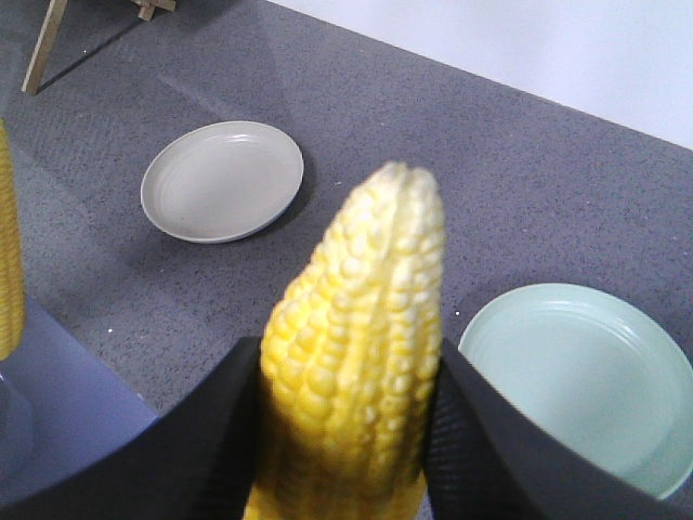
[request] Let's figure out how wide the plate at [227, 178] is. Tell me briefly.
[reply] roughly 208 mm
